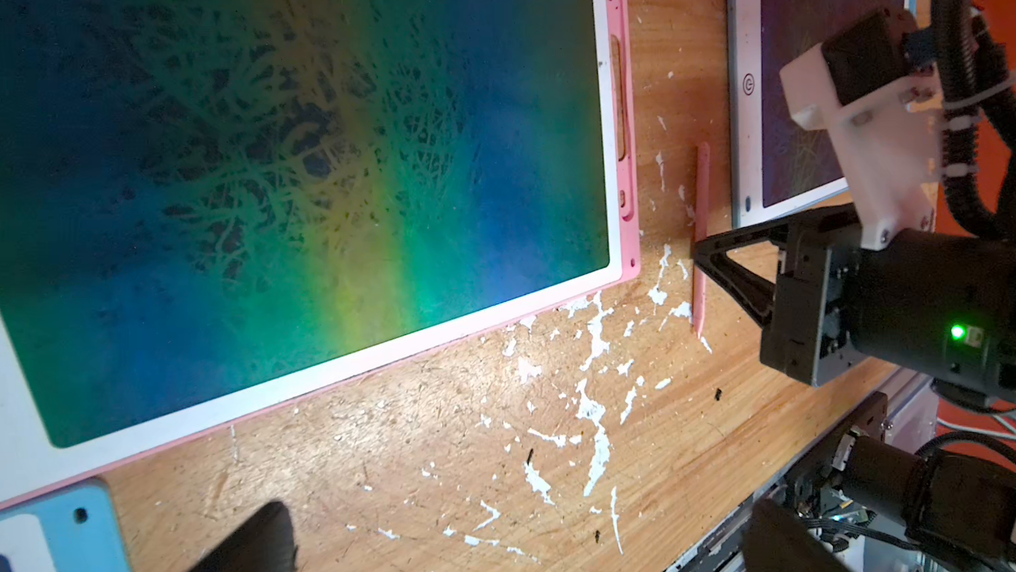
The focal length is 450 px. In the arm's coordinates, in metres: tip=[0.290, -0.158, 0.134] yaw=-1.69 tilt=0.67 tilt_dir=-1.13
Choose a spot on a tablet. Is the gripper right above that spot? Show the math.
Tablet: pixel (249, 132)
Going straight down, the gripper lands at: (367, 368)
Offset right in the image ~ -0.037 m
Offset up in the image ~ 0.086 m
Image right, in the arm's axes = (cos(yaw), sin(yaw)) = (cos(-1.69), sin(-1.69)) = (-0.119, -0.993)
Image up, in the arm's axes = (-sin(yaw), cos(yaw)) = (0.993, -0.119)
Move = offset right * image right + offset up * image up = -0.037 * (-0.119, -0.993) + 0.086 * (0.993, -0.119) = (0.090, 0.027) m
New position = tip + move = (0.290, -0.158) + (0.090, 0.027) = (0.380, -0.131) m
Distance to move = sqrt(0.090**2 + 0.027**2) = 0.094 m
Lined up (within 0.02 m)? 0.094 >= 0.02, so no
